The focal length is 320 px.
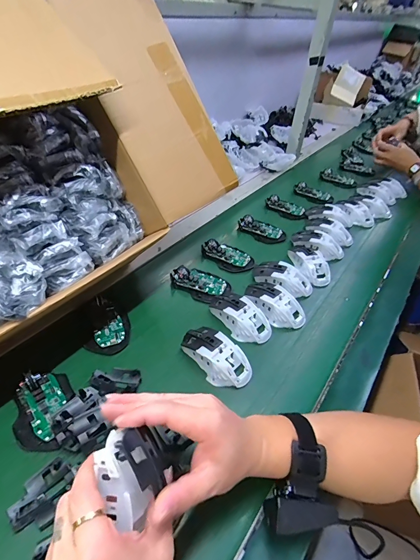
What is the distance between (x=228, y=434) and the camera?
286mm

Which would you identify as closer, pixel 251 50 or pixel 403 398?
pixel 403 398

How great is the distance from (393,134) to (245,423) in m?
1.090

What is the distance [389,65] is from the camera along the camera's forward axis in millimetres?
2158

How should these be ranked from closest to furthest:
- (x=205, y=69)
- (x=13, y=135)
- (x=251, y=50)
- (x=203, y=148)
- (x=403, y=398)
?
(x=13, y=135) → (x=203, y=148) → (x=403, y=398) → (x=251, y=50) → (x=205, y=69)

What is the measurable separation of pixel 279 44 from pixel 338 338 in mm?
1077

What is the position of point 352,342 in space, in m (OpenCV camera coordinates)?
(0.235, 0.104, 0.523)

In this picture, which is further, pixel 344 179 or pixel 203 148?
pixel 344 179

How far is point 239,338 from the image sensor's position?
0.510 m

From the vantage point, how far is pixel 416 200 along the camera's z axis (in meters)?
0.917

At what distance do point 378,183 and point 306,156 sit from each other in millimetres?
327

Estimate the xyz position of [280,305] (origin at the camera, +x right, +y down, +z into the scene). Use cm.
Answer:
(11.8, 4.2, 53.4)

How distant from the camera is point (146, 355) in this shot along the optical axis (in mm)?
478

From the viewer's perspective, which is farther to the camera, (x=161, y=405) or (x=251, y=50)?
(x=251, y=50)

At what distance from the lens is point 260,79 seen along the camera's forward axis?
1.270 m

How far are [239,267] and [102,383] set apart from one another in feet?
1.090

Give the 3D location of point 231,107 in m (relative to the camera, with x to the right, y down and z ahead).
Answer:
(0.099, -0.780, 1.437)

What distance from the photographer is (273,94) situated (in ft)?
4.269

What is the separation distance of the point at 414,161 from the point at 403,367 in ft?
1.949

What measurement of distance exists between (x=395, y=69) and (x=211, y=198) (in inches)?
92.78

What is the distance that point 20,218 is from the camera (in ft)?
1.315

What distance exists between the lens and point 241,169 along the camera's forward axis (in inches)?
37.96

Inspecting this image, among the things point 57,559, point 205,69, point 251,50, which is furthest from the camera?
point 205,69
